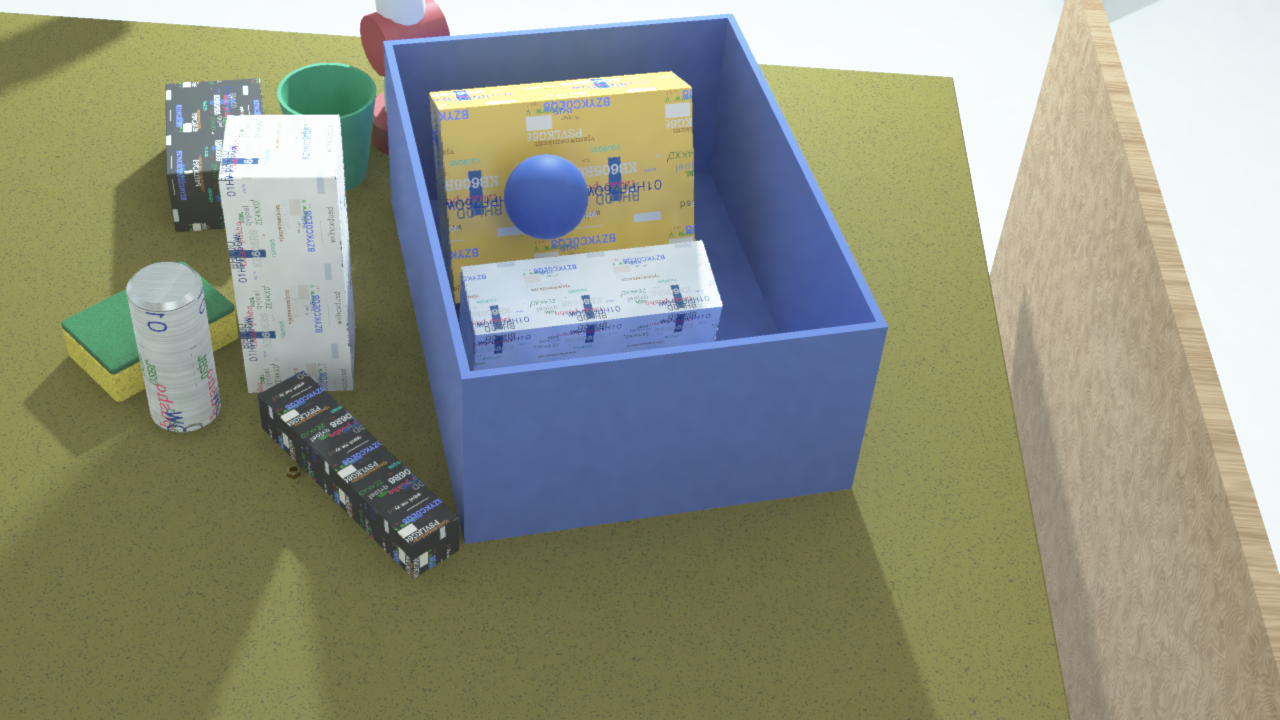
<question>Estimate the camera's range to the ball near [546, 197]. I need it in meters.</question>
<answer>About 1.30 metres.</answer>
<question>Work out which of point [678, 201] and point [625, 13] is closer to the camera.</question>
<answer>The nearer one is point [678, 201].</answer>
<question>dist the box near [289, 248] to the ball near [546, 197], in meters?</question>
<answer>approx 0.20 metres</answer>
<question>distance from camera to point [353, 119], in meters?</question>
<answer>Roughly 1.46 metres.</answer>
<question>What's the straight distance from point [107, 385] over to point [625, 13], in meters?</question>
<answer>Looks like 1.90 metres.</answer>
<question>i need the depth for the box near [289, 248]
I need it in meters.</question>
<answer>Depth: 1.24 metres.</answer>
<question>Compute the depth of point [556, 498] in camera coordinates. I need it in meters.</question>
<answer>The depth is 1.23 metres.</answer>
<question>For this image, determine the depth of point [107, 385]. I need it in meters.</question>
<answer>Close to 1.32 metres.</answer>
